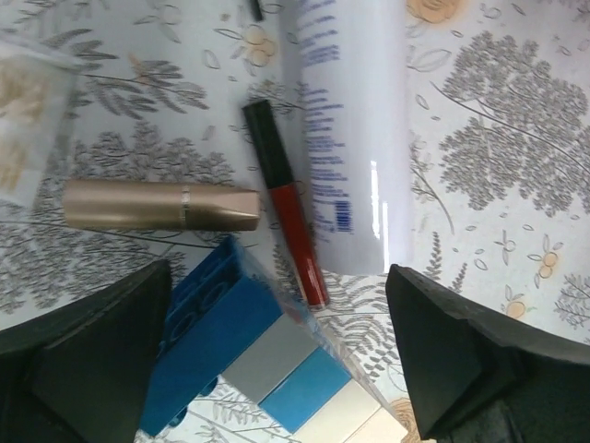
Q: Please report the distance between the lens and the surface at 119,151. [centimetres] Answer in JSON.
A: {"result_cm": 17.3}
Q: I'd like the distance from the camera to the surface at 52,307. [centimetres] Answer in JSON.
A: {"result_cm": 17.8}
Q: what depth is the surface at 235,394 at
[centimetres] Answer in JSON.
A: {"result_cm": 20.8}
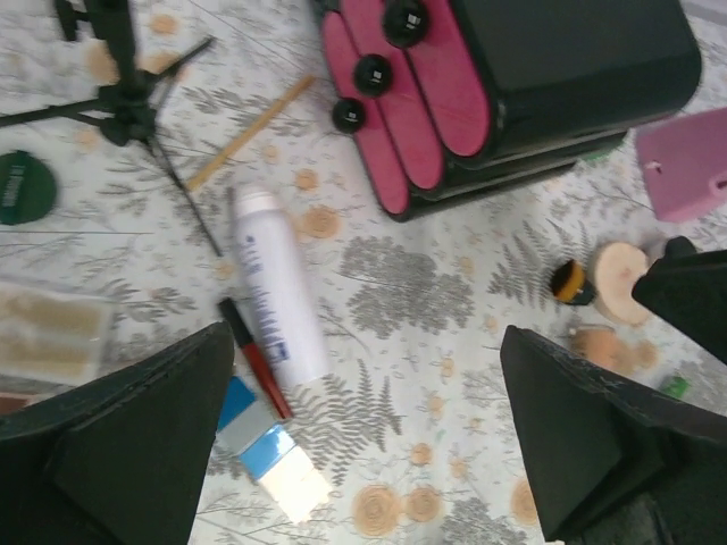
Q: Please report the distance between the lens and the surface at 64,263. [centimetres] Answer in JSON.
A: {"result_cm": 35.1}
Q: I'd like the distance from the camera to the surface at 144,87. [centimetres] Answer in JSON.
A: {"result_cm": 31.8}
Q: what depth is the surface at 252,300 at
[centimetres] Answer in JSON.
A: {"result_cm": 36.4}
